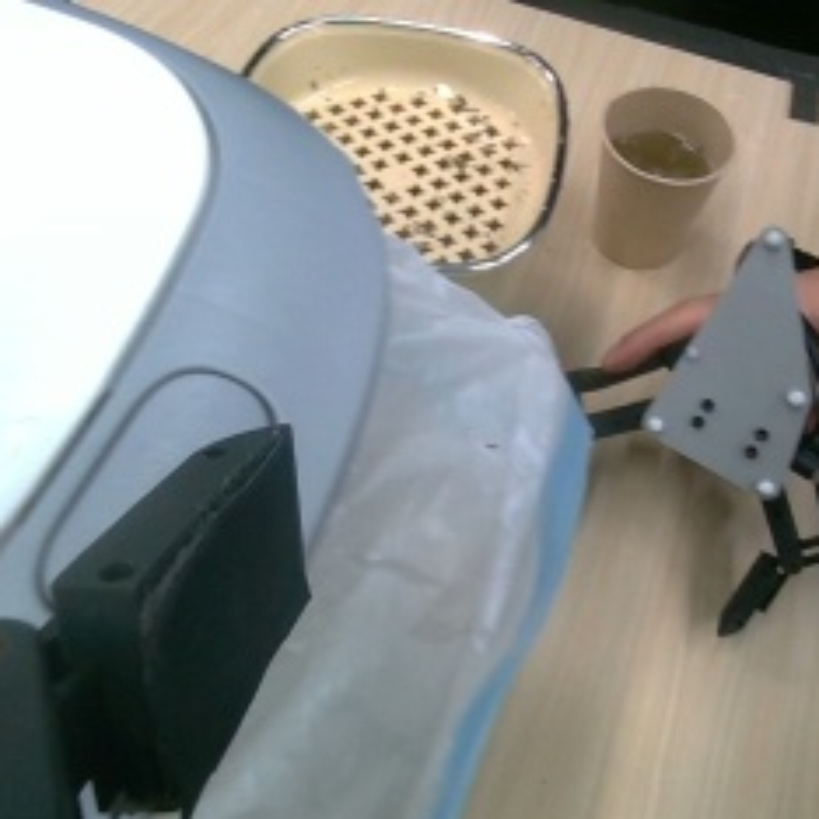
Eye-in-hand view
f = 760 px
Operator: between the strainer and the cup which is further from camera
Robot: cup
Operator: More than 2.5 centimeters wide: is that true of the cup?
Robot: Yes
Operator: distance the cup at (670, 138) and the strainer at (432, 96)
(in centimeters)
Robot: 14.5
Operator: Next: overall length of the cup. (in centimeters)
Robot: 9.3
